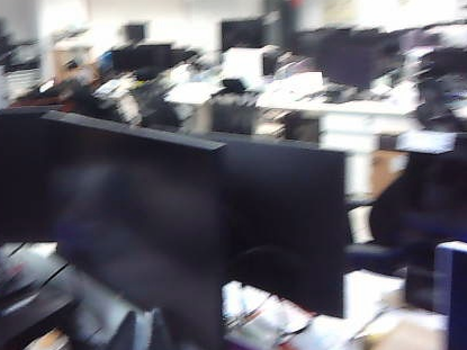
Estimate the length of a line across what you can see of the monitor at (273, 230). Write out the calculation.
Real size ~ 30.9 cm
Edge pixels: (269, 291), (281, 142)
Apparent size = sqrt((281 - 269)**2 + (291 - 142)**2) = 149 px
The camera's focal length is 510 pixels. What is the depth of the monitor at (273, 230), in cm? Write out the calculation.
Depth = focal length * real size / apparent size = 510 * 30.9 / 149 = 105.8 cm
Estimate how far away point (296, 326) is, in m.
1.043
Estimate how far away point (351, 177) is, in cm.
92.0
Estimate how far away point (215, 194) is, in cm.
71.8
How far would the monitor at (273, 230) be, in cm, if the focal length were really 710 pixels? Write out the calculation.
Depth = focal length * real size / apparent size = 710 * 30.9 / 149 = 147.2 cm
